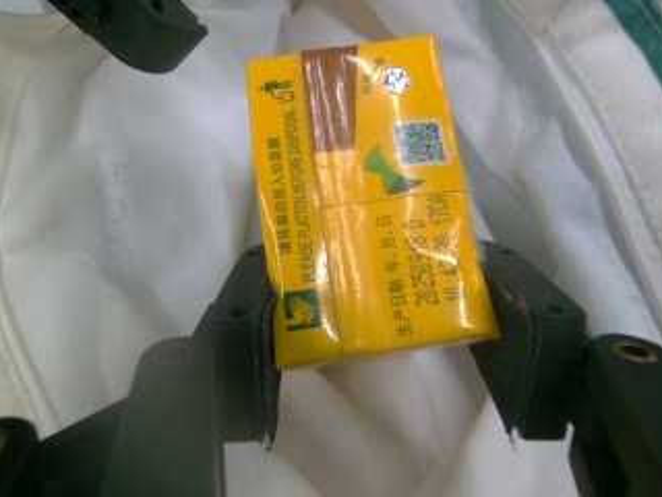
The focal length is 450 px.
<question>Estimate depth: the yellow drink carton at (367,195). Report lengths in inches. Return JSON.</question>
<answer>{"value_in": 3.4}</answer>
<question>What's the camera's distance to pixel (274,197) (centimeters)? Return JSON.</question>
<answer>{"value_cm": 8.8}</answer>
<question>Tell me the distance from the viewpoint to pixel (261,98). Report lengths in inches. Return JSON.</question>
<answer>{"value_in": 3.6}</answer>
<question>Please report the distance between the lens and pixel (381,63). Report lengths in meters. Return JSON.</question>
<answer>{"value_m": 0.090}</answer>
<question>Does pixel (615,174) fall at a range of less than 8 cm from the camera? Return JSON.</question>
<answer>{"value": false}</answer>
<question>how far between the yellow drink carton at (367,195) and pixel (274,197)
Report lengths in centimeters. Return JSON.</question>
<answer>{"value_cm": 1.8}</answer>
